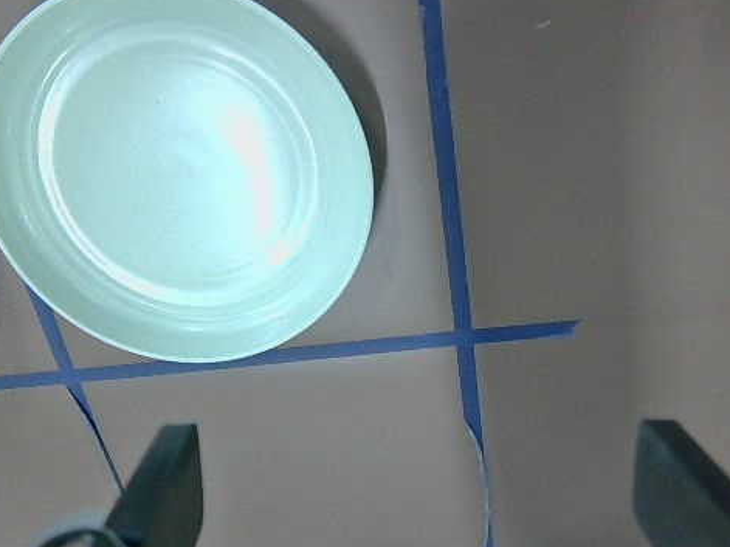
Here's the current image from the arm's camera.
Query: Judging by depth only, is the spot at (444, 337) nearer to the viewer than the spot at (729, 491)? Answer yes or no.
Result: No.
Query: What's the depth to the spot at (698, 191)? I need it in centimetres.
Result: 36.1 centimetres.
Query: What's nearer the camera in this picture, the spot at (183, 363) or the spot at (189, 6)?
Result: The spot at (189, 6).
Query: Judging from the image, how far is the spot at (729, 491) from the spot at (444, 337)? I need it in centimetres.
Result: 29.5 centimetres.
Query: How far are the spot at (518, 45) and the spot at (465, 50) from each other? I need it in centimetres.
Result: 2.4 centimetres.
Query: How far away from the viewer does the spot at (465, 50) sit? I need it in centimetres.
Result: 33.7 centimetres.
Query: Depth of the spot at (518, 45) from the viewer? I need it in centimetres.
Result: 33.5 centimetres.
